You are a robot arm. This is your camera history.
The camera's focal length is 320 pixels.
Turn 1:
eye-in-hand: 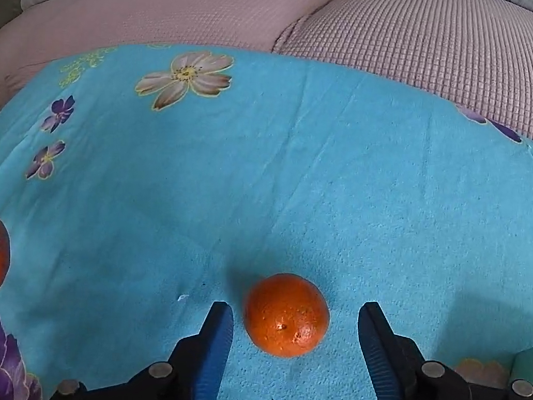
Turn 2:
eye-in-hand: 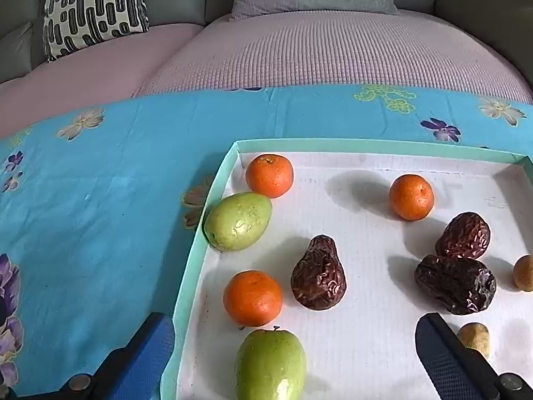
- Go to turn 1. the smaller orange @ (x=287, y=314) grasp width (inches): 1.3
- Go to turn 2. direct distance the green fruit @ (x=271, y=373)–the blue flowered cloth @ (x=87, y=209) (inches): 10.0
